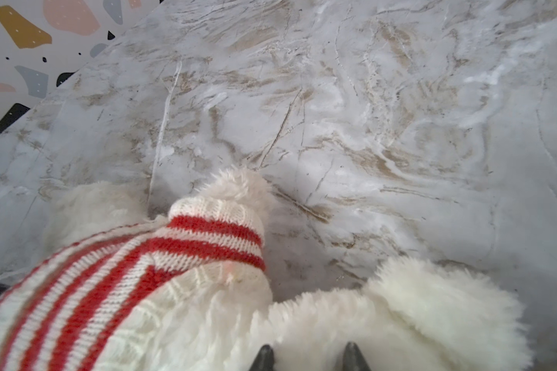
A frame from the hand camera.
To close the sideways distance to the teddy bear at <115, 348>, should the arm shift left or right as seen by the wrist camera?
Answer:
left
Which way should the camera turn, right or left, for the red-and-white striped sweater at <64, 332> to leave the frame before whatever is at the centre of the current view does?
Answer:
right
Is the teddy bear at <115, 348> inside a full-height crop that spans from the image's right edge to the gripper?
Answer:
no
